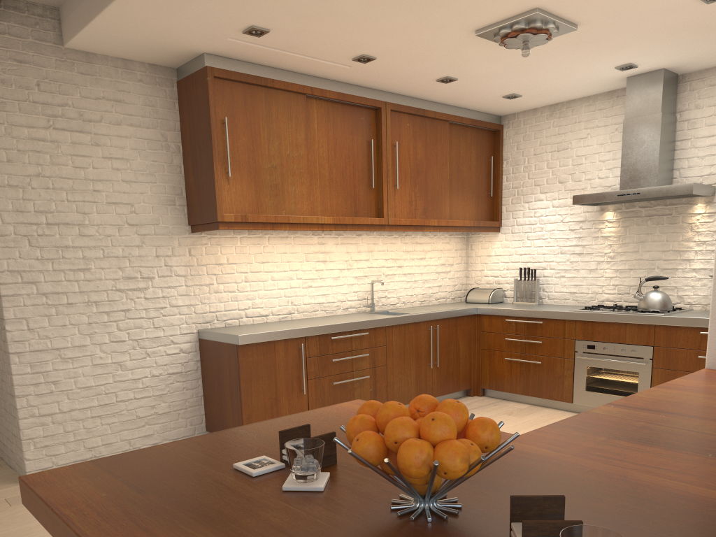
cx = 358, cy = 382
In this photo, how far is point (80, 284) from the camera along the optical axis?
4171mm

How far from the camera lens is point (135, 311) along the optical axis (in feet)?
14.6

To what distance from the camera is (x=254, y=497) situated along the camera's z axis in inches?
52.2

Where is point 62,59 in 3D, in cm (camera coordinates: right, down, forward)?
(-190, -207, 392)

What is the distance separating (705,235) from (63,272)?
194 inches

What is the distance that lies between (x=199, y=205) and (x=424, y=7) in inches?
79.0

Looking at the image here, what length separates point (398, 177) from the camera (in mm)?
5364

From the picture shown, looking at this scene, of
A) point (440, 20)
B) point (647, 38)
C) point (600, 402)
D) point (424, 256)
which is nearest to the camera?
point (440, 20)

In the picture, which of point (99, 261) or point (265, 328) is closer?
point (99, 261)

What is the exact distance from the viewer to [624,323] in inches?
197

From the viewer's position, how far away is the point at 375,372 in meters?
5.30

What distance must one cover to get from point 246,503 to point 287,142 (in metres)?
3.93

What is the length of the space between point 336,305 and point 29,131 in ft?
9.06

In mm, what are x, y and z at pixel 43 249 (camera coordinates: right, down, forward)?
(-2062, -870, 3989)

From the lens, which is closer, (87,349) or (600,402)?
(87,349)

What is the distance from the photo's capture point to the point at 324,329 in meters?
4.84

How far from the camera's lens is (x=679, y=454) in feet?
5.00

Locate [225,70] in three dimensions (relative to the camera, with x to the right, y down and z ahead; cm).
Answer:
(-91, -214, 418)

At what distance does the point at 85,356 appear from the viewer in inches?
168

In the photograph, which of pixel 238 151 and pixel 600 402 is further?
pixel 600 402

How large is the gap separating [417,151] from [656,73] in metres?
1.98

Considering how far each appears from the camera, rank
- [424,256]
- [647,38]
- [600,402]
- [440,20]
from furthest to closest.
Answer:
[424,256] → [600,402] → [647,38] → [440,20]

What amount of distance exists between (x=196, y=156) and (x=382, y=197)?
1651mm
